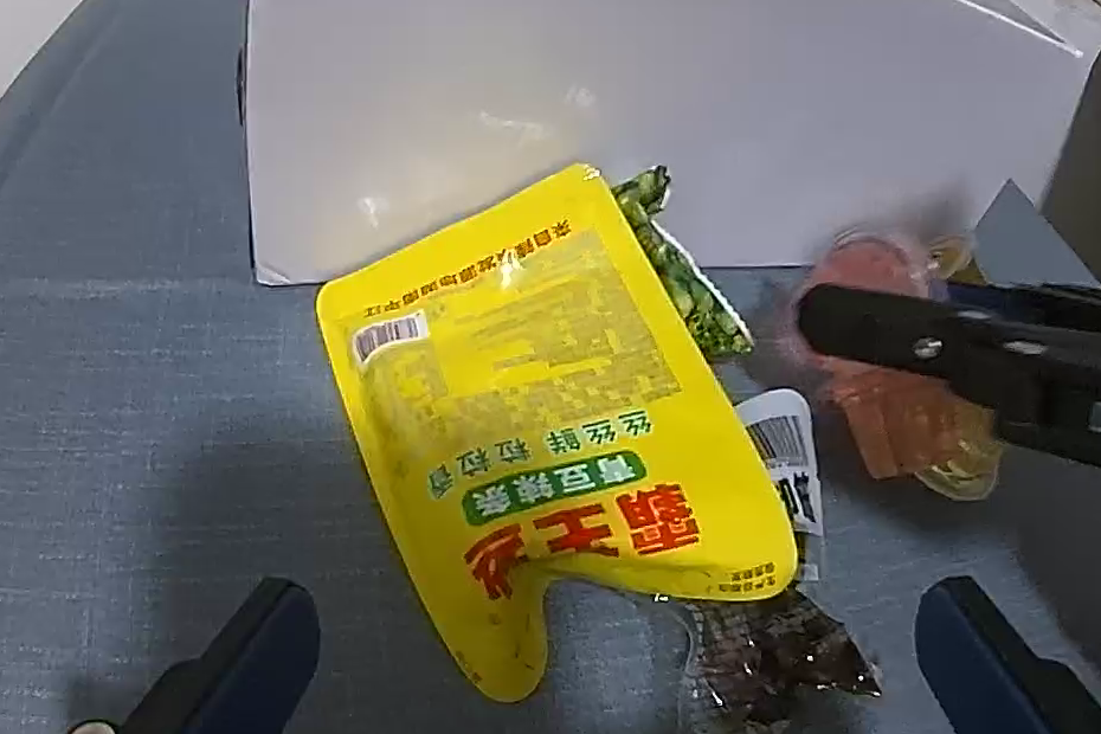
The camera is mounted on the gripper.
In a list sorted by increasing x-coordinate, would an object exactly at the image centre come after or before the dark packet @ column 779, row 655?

before

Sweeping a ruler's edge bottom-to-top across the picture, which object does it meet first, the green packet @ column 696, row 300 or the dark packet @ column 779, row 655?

the dark packet

